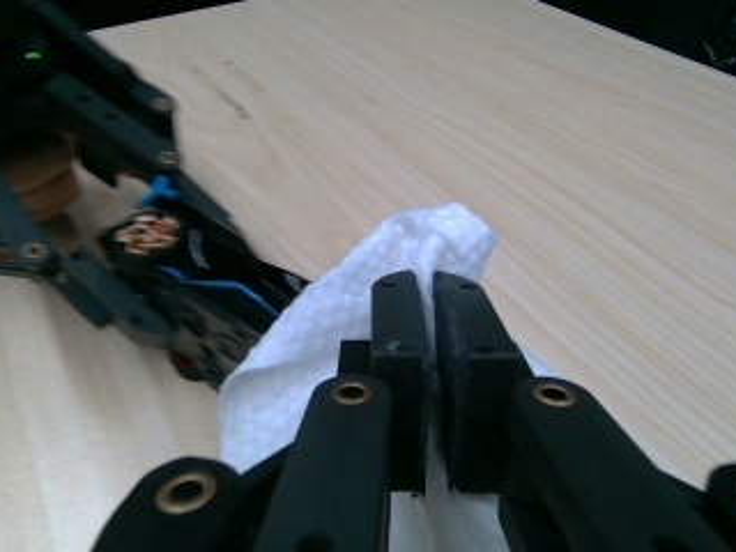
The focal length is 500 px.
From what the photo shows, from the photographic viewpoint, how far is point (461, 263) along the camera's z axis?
0.099 m

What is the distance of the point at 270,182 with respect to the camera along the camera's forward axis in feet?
0.895

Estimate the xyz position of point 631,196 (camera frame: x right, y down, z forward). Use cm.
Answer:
(14.3, -4.3, 26.8)

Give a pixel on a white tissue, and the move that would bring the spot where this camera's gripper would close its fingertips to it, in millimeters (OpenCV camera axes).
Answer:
(346,320), offset (-14, 2, -15)

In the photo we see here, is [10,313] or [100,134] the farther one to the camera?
[10,313]

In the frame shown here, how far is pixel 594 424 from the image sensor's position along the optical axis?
60mm

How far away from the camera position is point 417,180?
0.276 meters

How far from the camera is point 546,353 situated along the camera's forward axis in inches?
7.75

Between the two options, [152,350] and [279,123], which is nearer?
[152,350]

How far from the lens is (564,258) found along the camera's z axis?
0.234 metres

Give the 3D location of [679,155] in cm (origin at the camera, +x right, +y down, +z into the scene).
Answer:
(18.8, -7.3, 29.7)

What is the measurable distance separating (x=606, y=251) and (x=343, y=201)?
132 mm

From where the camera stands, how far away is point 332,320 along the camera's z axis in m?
0.097

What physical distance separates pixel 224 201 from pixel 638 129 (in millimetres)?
260

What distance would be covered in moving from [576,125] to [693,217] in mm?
98

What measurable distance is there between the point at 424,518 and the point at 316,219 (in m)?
0.186

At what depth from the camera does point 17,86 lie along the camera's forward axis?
164 mm

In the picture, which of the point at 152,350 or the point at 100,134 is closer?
the point at 100,134
